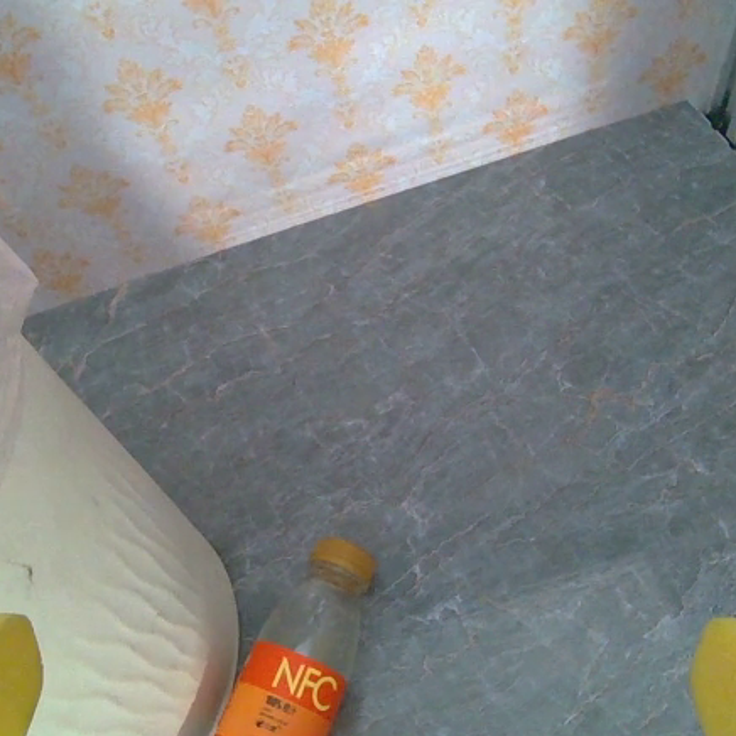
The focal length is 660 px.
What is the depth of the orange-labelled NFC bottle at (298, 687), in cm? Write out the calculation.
Real size: about 5.5 cm
Edge pixels: (246, 664), (338, 705)
Apparent size = sqrt((338 - 246)^2 + (705 - 664)^2) = 101 px
Distance = focal length * real size / apparent size = 660 * 5.5 / 101 = 35.9 cm
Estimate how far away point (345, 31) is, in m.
0.478
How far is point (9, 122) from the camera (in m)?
0.471
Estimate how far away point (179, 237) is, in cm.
58.9
